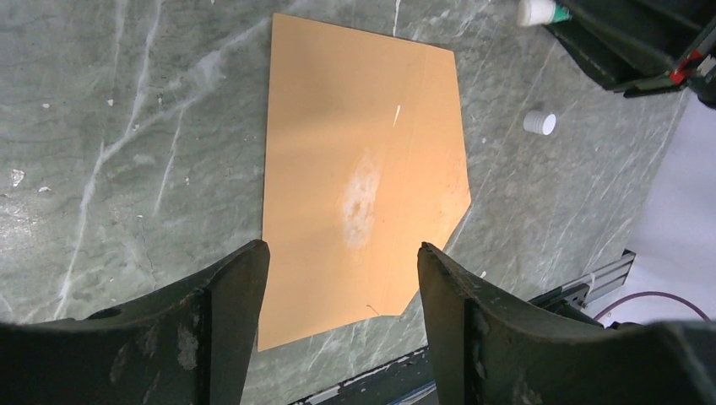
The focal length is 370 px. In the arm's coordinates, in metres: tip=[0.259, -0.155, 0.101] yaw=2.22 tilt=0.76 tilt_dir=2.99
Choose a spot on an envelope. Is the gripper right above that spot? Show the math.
Envelope: pixel (366, 191)
Spot straight below the gripper: (261, 185)
Gap right in the picture ≈ 0.076 m
Gap up in the picture ≈ -0.017 m
Picture right, in the arm's axes = (cos(yaw), sin(yaw)) = (cos(2.22), sin(2.22)) = (-0.605, 0.797)
Picture up, in the arm's axes = (-sin(yaw), cos(yaw)) = (-0.797, -0.605)
Move = gap right × picture right + gap up × picture up = 0.076 × (-0.605, 0.797) + (-0.017) × (-0.797, -0.605) = (-0.032, 0.071) m
Target = tip + move = (0.259, -0.155) + (-0.032, 0.071) = (0.227, -0.084) m
Distance to move = √((-0.032)² + 0.071²) = 0.078 m
Lined up (within 0.02 m)? 0.078 ≥ 0.02, so no
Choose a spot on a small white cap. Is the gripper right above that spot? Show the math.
Small white cap: pixel (540, 121)
Spot straight below the gripper: (261, 185)
Gap right in the picture ≈ 0.258 m
Gap up in the picture ≈ 0.020 m
Picture right, in the arm's axes = (cos(yaw), sin(yaw)) = (cos(2.22), sin(2.22)) = (-0.605, 0.797)
Picture up, in the arm's axes = (-sin(yaw), cos(yaw)) = (-0.797, -0.605)
Move = gap right × picture right + gap up × picture up = 0.258 × (-0.605, 0.797) + 0.020 × (-0.797, -0.605) = (-0.172, 0.194) m
Target = tip + move = (0.259, -0.155) + (-0.172, 0.194) = (0.087, 0.039) m
Distance to move = √((-0.172)² + 0.194²) = 0.259 m
Lined up (within 0.02 m)? 0.259 ≥ 0.02, so no
